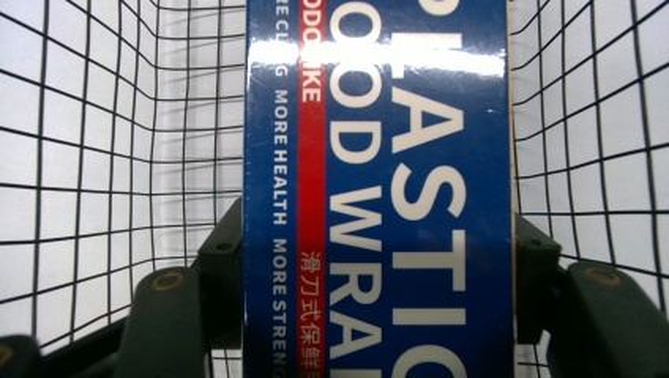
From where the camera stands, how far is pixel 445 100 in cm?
6.0

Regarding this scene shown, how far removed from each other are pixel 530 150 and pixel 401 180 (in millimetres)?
90

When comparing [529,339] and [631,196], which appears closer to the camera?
[529,339]

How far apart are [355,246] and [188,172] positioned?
10.9 cm

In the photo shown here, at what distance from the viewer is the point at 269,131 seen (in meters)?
0.060

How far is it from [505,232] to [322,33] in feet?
0.157

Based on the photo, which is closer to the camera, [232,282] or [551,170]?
[232,282]

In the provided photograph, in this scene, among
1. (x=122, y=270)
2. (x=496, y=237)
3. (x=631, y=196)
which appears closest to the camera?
(x=496, y=237)

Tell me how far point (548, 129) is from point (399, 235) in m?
0.098

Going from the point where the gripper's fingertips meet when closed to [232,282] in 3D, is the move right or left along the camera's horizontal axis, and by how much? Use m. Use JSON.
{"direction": "left", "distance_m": 0.030}

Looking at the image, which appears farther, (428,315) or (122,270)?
(122,270)

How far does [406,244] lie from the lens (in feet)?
0.199

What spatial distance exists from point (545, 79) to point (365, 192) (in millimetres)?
106

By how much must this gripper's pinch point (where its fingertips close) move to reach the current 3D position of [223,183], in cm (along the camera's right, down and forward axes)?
(-5.5, -0.9, 3.1)

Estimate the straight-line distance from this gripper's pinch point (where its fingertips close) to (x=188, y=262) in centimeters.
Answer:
8.0

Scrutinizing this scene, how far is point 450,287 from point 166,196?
127 millimetres

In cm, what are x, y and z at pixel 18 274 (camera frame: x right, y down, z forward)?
(-14.4, 3.9, 15.5)

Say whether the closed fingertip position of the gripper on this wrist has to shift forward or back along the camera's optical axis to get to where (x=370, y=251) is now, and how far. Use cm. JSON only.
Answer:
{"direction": "back", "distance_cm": 5.2}

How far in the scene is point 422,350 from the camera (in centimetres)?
6.0

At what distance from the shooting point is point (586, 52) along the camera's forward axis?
124mm

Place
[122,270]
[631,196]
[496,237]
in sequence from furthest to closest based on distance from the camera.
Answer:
[122,270] → [631,196] → [496,237]

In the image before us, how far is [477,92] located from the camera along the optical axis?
0.197 ft

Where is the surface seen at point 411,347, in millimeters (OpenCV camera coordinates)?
(14, 28, 60)

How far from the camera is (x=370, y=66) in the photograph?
61 mm

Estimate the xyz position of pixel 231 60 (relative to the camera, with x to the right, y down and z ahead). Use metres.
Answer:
(-0.044, -0.055, 0.146)

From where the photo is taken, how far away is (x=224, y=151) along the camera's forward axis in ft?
0.472

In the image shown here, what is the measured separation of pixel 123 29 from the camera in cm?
15.5
